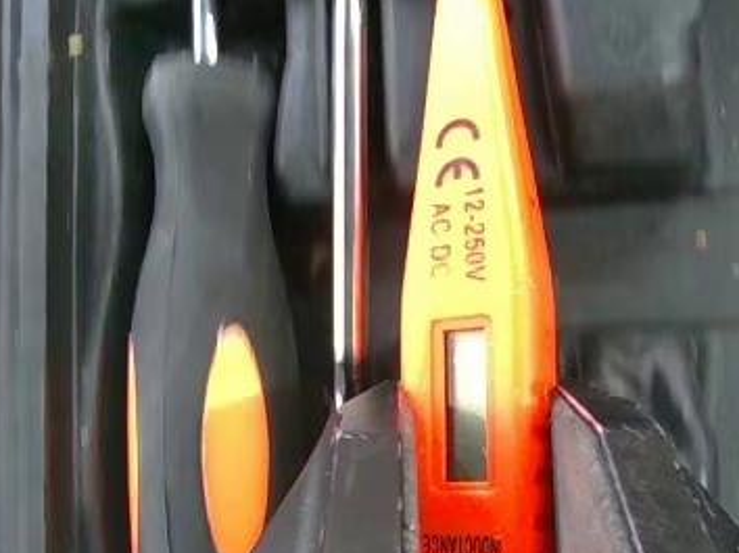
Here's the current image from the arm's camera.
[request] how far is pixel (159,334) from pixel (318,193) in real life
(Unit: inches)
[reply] 1.1 inches.
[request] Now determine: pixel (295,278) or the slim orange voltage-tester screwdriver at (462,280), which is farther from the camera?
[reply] Pixel (295,278).
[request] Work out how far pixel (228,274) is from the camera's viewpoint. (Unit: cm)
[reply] 10.8 centimetres.
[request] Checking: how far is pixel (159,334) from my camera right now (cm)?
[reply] 10.5 centimetres.
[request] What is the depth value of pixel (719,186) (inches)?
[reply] 4.3 inches.
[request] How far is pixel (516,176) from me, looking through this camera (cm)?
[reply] 9.6 centimetres.
